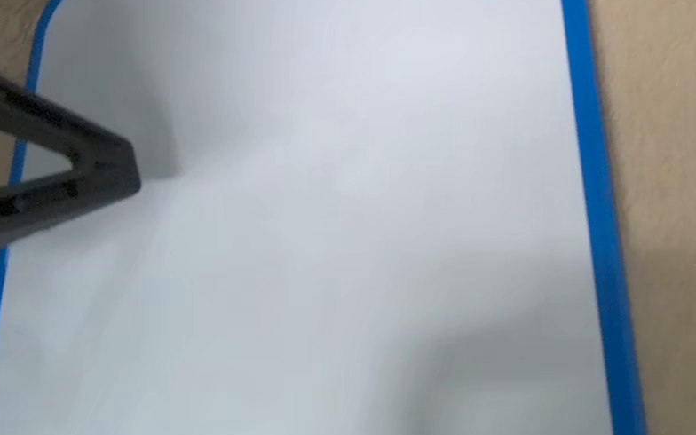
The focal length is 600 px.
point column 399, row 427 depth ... 14.0 cm
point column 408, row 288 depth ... 14.6 cm
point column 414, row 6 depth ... 16.4 cm
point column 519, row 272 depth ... 12.9 cm
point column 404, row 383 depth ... 14.2 cm
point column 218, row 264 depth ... 18.9 cm
